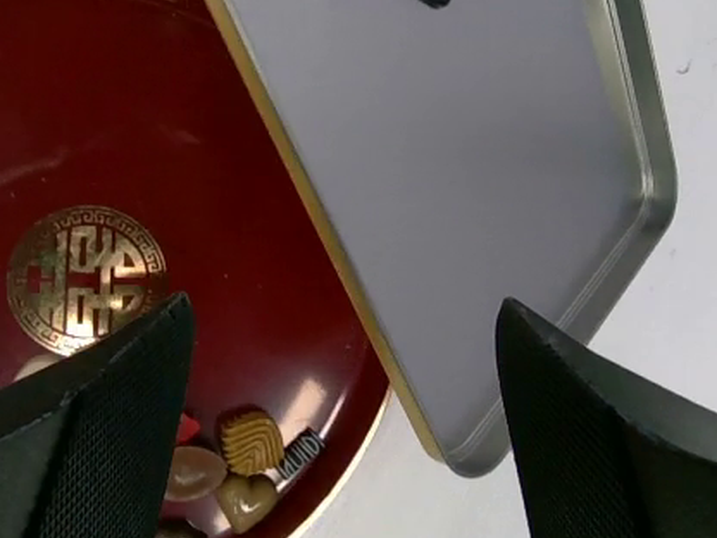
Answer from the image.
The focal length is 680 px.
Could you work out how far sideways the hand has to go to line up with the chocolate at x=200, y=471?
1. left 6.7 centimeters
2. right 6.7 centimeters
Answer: 1.
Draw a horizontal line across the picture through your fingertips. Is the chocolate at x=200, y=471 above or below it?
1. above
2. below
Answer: 2.
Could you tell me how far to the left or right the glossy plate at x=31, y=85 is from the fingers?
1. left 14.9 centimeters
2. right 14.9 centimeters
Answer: 1.
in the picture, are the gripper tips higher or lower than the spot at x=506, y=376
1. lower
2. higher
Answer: 2.
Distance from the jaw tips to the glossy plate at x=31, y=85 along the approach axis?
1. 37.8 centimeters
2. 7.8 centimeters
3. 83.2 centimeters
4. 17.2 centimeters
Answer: 4.
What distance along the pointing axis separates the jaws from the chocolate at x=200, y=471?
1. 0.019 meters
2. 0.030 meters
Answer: 2.
